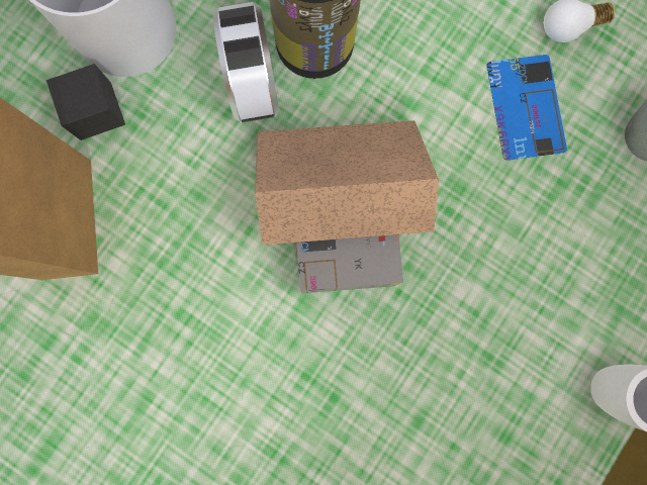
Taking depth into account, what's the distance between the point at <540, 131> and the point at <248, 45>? 251mm.
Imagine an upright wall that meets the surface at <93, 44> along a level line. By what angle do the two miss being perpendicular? 89°.
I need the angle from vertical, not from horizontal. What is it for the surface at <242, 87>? 45°.
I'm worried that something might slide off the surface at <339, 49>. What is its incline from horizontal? 90°.
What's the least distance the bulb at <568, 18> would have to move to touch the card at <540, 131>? 12mm.
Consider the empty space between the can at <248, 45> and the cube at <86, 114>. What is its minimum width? 92mm.
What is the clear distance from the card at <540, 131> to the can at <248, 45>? 179mm.
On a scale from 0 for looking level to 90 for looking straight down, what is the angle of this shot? 83°.
